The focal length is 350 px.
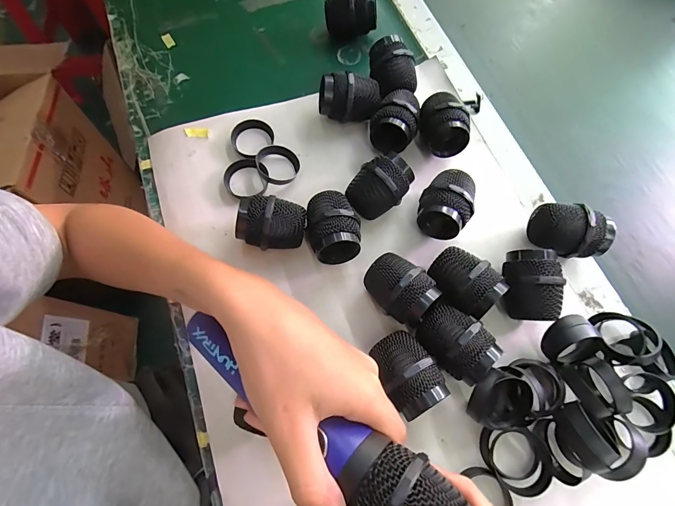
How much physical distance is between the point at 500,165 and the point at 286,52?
286 mm

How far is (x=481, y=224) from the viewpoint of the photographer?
1.104 ft

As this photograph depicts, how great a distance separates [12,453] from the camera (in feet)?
0.82

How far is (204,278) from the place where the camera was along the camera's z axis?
20.7 cm

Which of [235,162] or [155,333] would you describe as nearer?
[235,162]

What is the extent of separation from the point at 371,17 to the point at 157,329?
99.3cm

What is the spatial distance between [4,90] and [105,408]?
0.80 meters

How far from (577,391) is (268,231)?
0.911 feet

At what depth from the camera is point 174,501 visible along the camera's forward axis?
1.070 ft

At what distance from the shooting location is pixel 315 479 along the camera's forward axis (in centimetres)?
16.8

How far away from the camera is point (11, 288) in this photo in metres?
0.25

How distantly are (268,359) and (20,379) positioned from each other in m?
0.18

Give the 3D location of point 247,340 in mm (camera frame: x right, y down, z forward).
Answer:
(-48, 47, 187)

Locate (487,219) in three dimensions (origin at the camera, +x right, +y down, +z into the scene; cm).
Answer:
(14.6, -3.3, 34.0)

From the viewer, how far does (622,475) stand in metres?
0.24

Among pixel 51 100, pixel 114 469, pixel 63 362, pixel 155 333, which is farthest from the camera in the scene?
pixel 155 333

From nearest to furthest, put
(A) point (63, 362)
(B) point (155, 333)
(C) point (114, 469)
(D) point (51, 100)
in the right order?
1. (A) point (63, 362)
2. (C) point (114, 469)
3. (D) point (51, 100)
4. (B) point (155, 333)

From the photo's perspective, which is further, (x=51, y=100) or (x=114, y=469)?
(x=51, y=100)

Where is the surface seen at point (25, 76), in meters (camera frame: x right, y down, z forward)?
(-0.612, -0.346, 0.685)

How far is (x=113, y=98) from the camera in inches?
47.43

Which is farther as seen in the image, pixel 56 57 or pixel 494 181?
pixel 56 57

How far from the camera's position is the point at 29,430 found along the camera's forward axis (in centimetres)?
25.2

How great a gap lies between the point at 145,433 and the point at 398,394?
22.7cm
